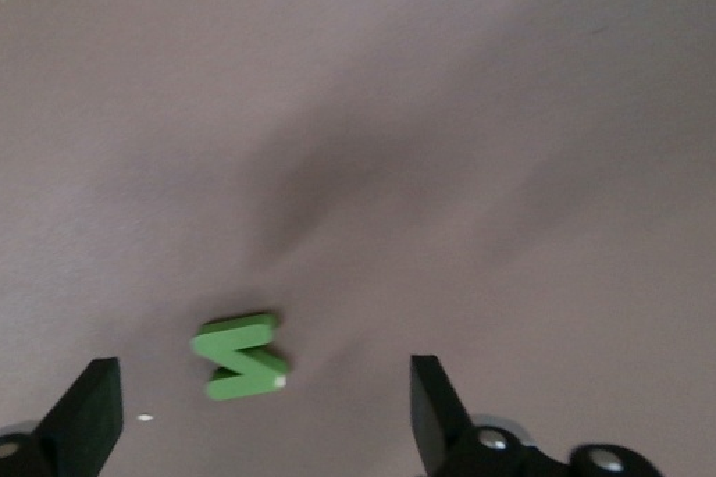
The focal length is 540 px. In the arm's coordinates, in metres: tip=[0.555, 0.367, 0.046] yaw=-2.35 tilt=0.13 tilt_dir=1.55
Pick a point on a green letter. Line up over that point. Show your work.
Green letter: at (239, 358)
Where the gripper would land: (284, 298)
Gap right in the picture ≈ -0.017 m
Gap up in the picture ≈ -0.023 m
Picture right, in the arm's axes = (cos(yaw), sin(yaw)) = (cos(-2.35), sin(-2.35)) = (-0.703, -0.711)
Picture up, in the arm's axes = (-sin(yaw), cos(yaw)) = (0.711, -0.703)
Move = gap right × picture right + gap up × picture up = -0.017 × (-0.703, -0.711) + (-0.023) × (0.711, -0.703) = (-0.004, 0.028) m
Goal = tip + move = (0.555, 0.367) + (-0.004, 0.028) = (0.551, 0.395) m
Distance to move = √((-0.004)² + 0.028²) = 0.028 m
Lined up already (within 0.02 m)? 0.028 ≥ 0.02, so no
